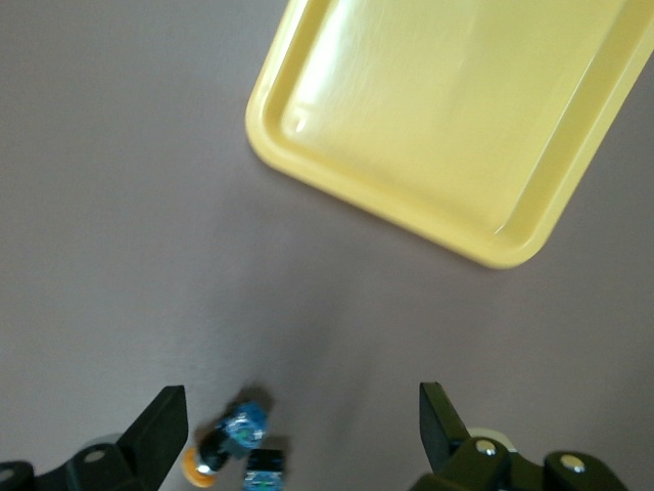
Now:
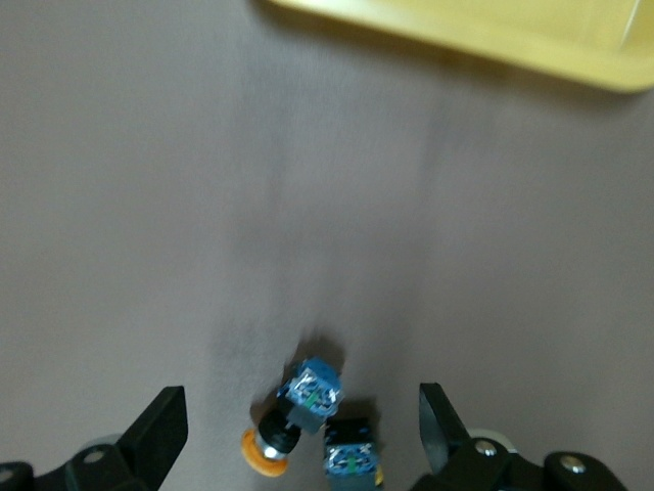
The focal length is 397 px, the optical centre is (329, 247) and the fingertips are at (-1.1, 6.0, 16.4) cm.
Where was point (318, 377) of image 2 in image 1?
[250, 419]
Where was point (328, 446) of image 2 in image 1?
[248, 470]
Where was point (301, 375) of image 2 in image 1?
[238, 416]
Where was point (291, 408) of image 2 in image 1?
[225, 439]
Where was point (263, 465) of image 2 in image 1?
[196, 478]
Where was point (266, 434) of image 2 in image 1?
[203, 454]
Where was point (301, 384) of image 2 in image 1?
[236, 423]
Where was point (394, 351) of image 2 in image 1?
[312, 406]
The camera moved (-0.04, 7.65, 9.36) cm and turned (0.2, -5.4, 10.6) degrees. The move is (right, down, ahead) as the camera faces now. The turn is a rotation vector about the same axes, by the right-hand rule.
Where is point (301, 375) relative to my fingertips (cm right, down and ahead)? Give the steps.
Match in image 1: (238, 416)
Lens distortion: small
With the camera's turn undone = (238, 416) rotated by (-0.2, 5.4, -10.6) degrees = (308, 426)
Disparity in y = 426 − 375 = 51 px
Pixels from centre = 426 − 247 = 179 px
Depth = (focal length × move down − pixels from centre × move ahead) / disparity = (397 × 7.65 − 179 × 9.36) / 51 = (3037.05 − 1675.44) / 51 = 1361.61 / 51 = 26.7 cm
Right of the camera = (x − centre x) × depth / focal length = (301 − 329) × 26.7 / 397 = -1.9 cm
Down from the camera = (y − centre y) × depth / focal length = (375 − 247) × 26.7 / 397 = 8.6 cm
From the fingertips = (right, down, depth) − fingertips = (-1.9, 8.6, 26.7) − (-1.1, 6.0, 16.4) = (-0.8, 2.6, 10.3) cm
Would the fingertips close on that exact spot? no
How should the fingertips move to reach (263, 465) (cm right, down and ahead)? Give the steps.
Match in image 1: (196, 478)
Lens distortion: small, but there's too little parallax to triangulate reliably
Depth by eye ≈ 26.8 cm
Right of the camera ≈ -4.5 cm
Down from the camera ≈ 14.9 cm
From the fingertips = (right, down, depth) − fingertips = (-4.5, 14.9, 26.8) − (-1.1, 6.0, 16.4) = (-3.4, 8.9, 10.4) cm
Would the fingertips close on that exact spot? no
